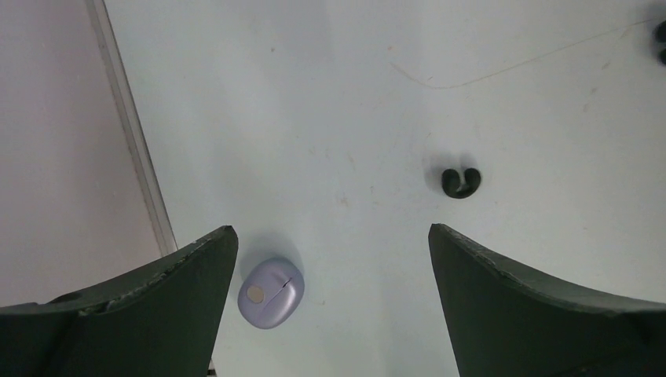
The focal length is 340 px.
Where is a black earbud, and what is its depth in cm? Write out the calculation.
Pixel: (459, 190)
Opposite edges: (441, 183), (480, 183)
Size in the image = 480 - 441 = 39 px
Physical size: about 2.7 cm
Distance from the camera = focal length * physical size / size in the image = 340 * 2.7 / 39 = 23.5 cm
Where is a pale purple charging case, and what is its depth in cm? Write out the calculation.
Pixel: (273, 284)
Opposite edges: (249, 321), (292, 264)
Size in the image = sqrt((292 - 249)^2 + (321 - 264)^2) = 71 px
Physical size: about 6.0 cm
Distance from the camera = focal length * physical size / size in the image = 340 * 6.0 / 71 = 28.7 cm
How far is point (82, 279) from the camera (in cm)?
29.9
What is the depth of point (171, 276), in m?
0.092
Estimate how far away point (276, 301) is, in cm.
27.0
